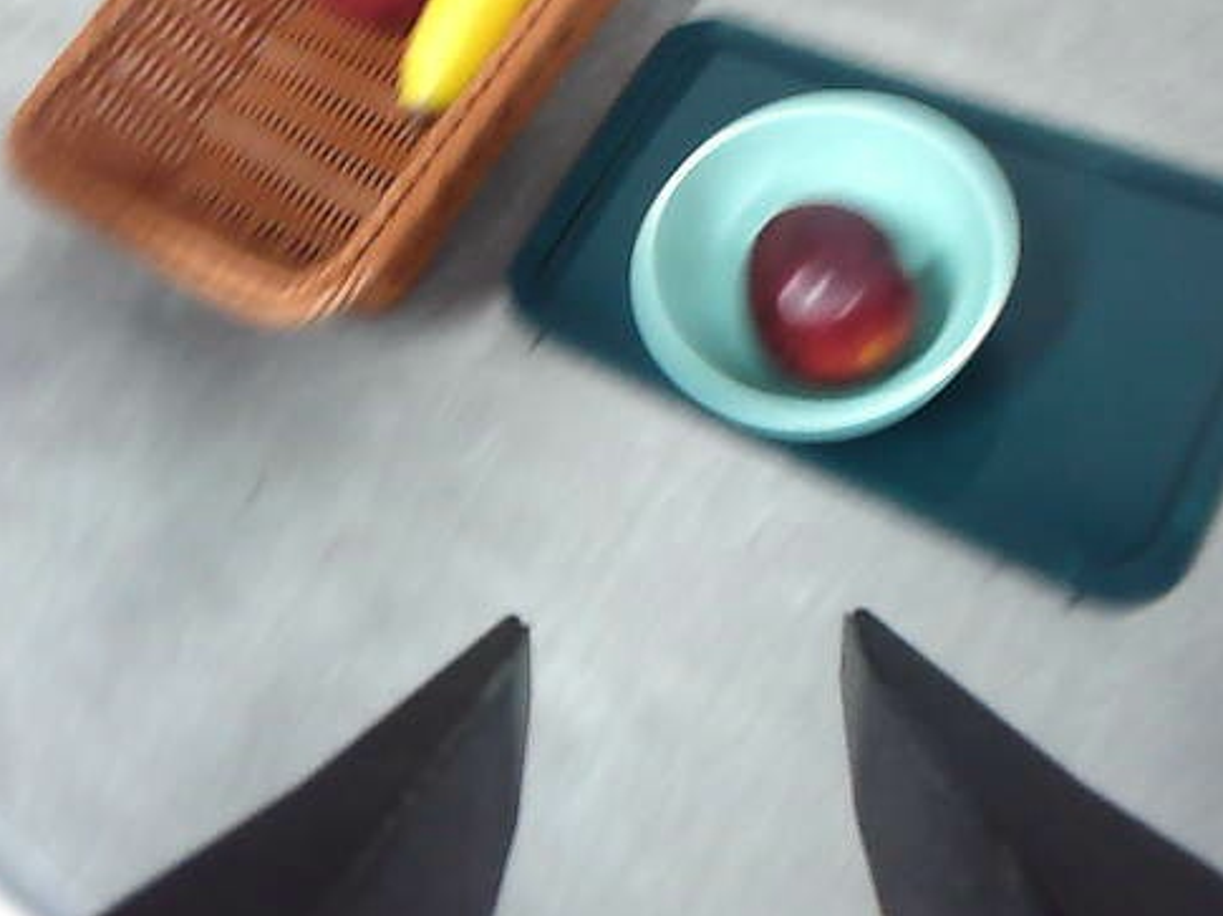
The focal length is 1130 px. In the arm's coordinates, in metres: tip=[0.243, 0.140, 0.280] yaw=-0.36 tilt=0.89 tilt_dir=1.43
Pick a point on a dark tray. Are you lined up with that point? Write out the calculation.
Dark tray: pixel (1141, 357)
Where the gripper would land, going straight down: (898, 869)
Offset right in the picture: about 0.096 m
Offset up in the picture: about 0.158 m
Picture right, in the arm's axes = (cos(yaw), sin(yaw)) = (cos(-0.36), sin(-0.36)) = (0.936, -0.352)
Picture up, in the arm's axes = (-sin(yaw), cos(yaw)) = (0.352, 0.936)
Move = offset right * picture right + offset up * picture up = 0.096 * (0.936, -0.352) + 0.158 * (0.352, 0.936) = (0.145, 0.114) m
Goal = tip + move = (0.243, 0.140) + (0.145, 0.114) = (0.388, 0.254) m
Length of the move = sqrt(0.145^2 + 0.114^2) = 0.184 m
Lined up (within 0.02 m)? 0.184 >= 0.02, so no
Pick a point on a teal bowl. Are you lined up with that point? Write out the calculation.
Teal bowl: pixel (699, 258)
Where the gripper would land, going straight down: (898, 869)
Offset right in the picture: about -0.050 m
Offset up in the picture: about 0.194 m
Picture right, in the arm's axes = (cos(yaw), sin(yaw)) = (cos(-0.36), sin(-0.36)) = (0.936, -0.352)
Picture up, in the arm's axes = (-sin(yaw), cos(yaw)) = (0.352, 0.936)
Move = offset right * picture right + offset up * picture up = -0.050 * (0.936, -0.352) + 0.194 * (0.352, 0.936) = (0.021, 0.199) m
Goal = tip + move = (0.243, 0.140) + (0.021, 0.199) = (0.264, 0.339) m
Length of the move = sqrt(0.021^2 + 0.199^2) = 0.200 m
Lined up (within 0.02 m)? 0.200 >= 0.02, so no
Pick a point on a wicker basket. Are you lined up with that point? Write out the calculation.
Wicker basket: pixel (258, 129)
Where the gripper would land, going straight down: (898, 869)
Offset right in the picture: about -0.253 m
Offset up in the picture: about 0.301 m
Picture right, in the arm's axes = (cos(yaw), sin(yaw)) = (cos(-0.36), sin(-0.36)) = (0.936, -0.352)
Picture up, in the arm's axes = (-sin(yaw), cos(yaw)) = (0.352, 0.936)
Move = offset right * picture right + offset up * picture up = -0.253 * (0.936, -0.352) + 0.301 * (0.352, 0.936) = (-0.131, 0.371) m
Goal = tip + move = (0.243, 0.140) + (-0.131, 0.371) = (0.112, 0.511) m
Length of the move = sqrt((-0.131)^2 + 0.371^2) = 0.393 m
Lined up (within 0.02 m)? 0.393 >= 0.02, so no
